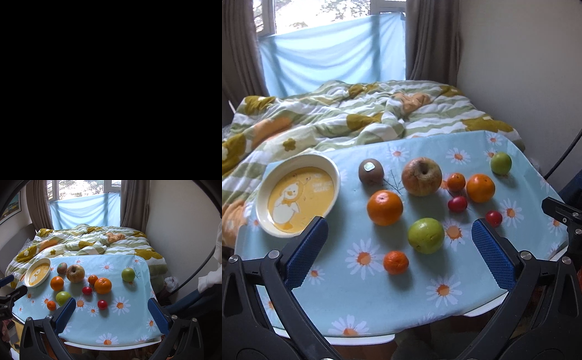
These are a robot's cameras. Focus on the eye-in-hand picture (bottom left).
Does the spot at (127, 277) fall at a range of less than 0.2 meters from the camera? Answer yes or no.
No

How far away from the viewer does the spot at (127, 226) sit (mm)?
1281 millimeters, roughly.

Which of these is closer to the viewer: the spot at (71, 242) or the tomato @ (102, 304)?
The tomato @ (102, 304), by the look of it.

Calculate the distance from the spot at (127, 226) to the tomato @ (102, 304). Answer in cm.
Around 142 centimeters.

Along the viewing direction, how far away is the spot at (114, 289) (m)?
It's about 0.31 meters away.

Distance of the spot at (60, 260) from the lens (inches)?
That's 16 inches.

